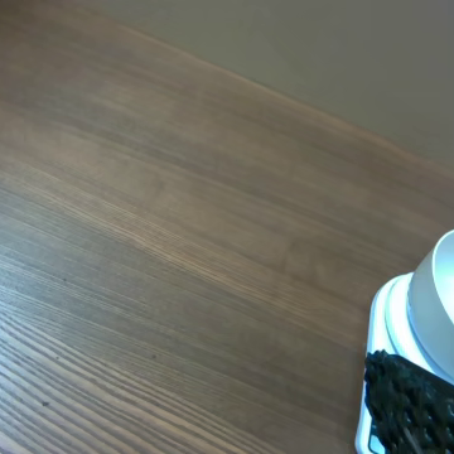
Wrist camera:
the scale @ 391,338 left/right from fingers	right 20.1 centimeters
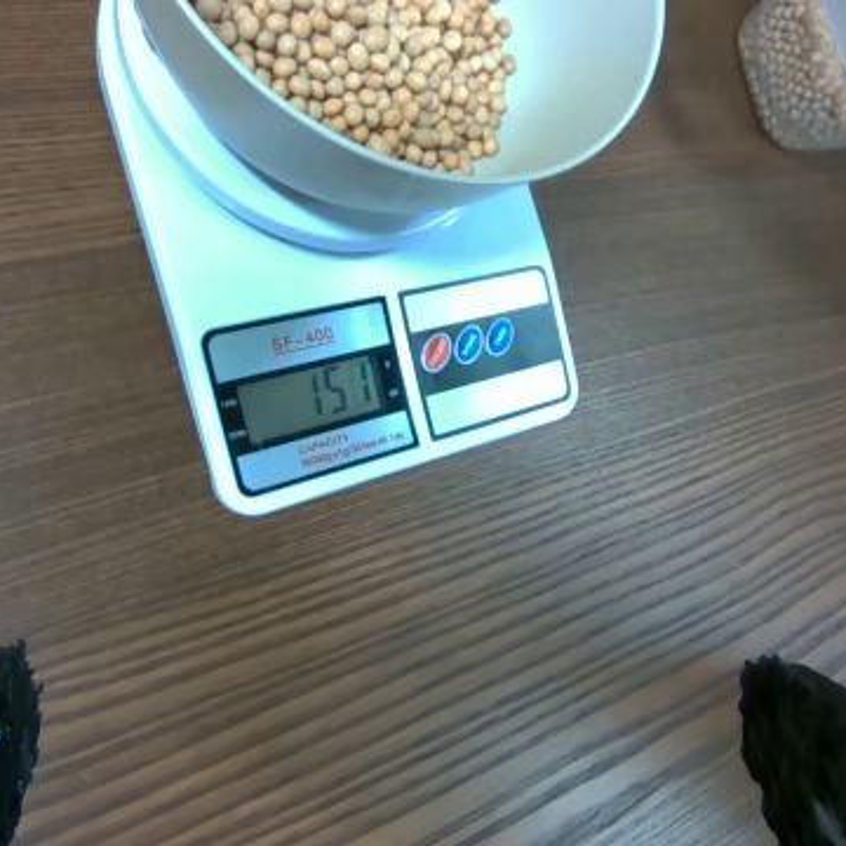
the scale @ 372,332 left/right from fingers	left 1.3 centimeters
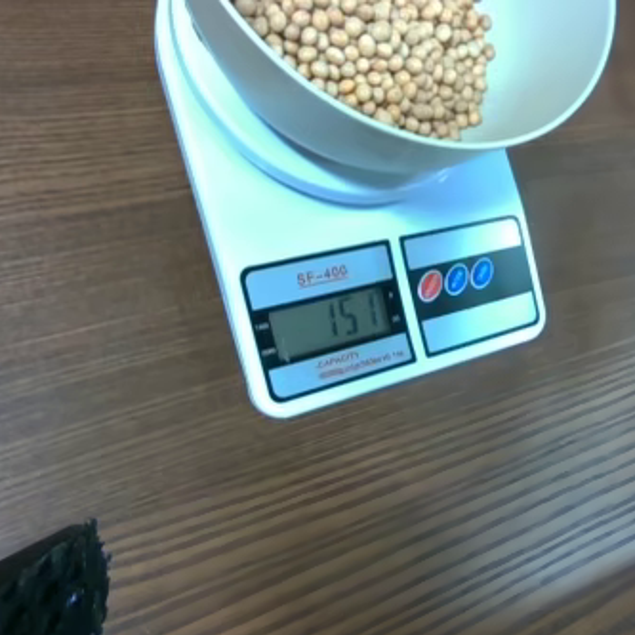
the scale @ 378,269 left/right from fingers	left 1.3 centimeters
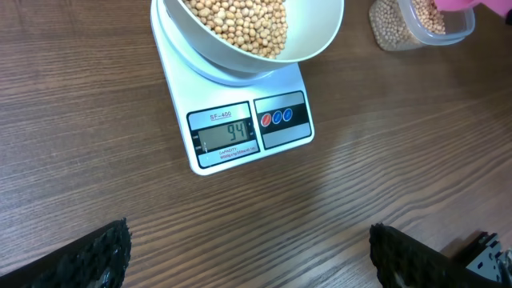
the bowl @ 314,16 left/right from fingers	right 5.8 centimeters
